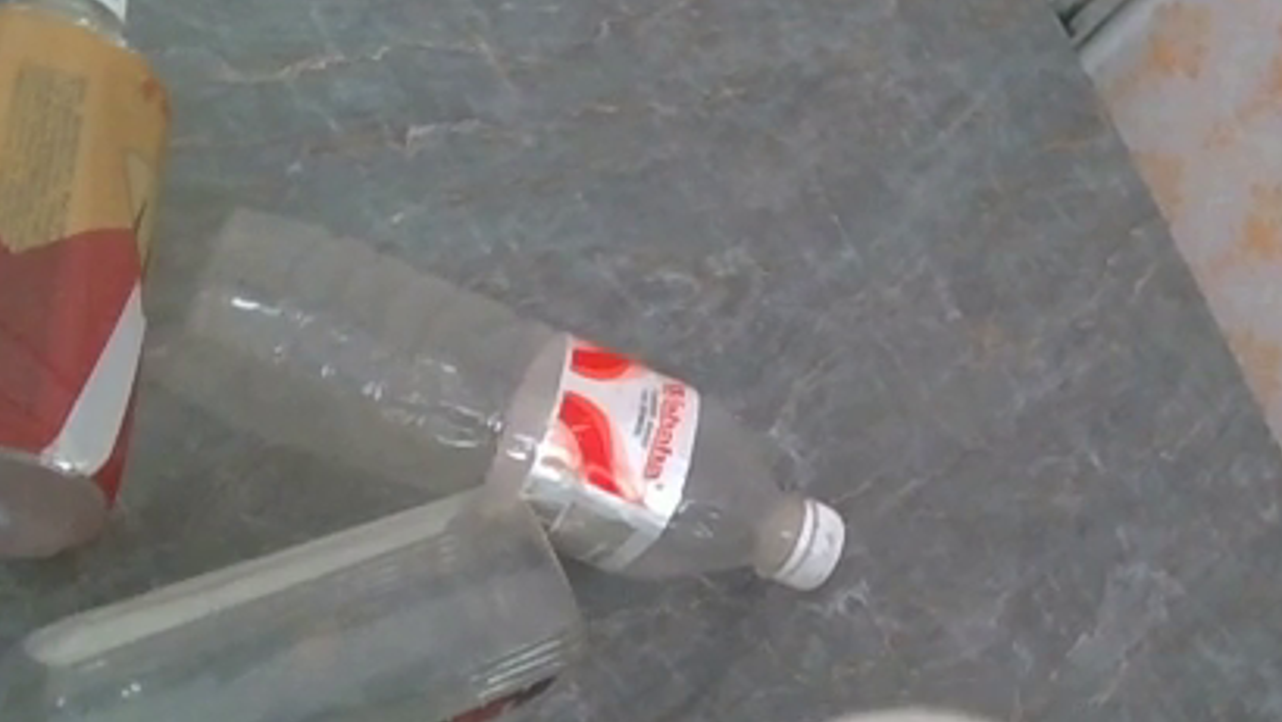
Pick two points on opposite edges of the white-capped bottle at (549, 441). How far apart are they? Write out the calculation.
Physical span: about 22.2 cm
Opposite edges: (194, 290), (835, 563)
Apparent span = sqrt((835 - 194)^2 + (563 - 290)^2) = 697 px
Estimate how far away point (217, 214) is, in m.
0.412
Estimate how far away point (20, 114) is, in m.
0.321
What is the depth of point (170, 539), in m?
0.359
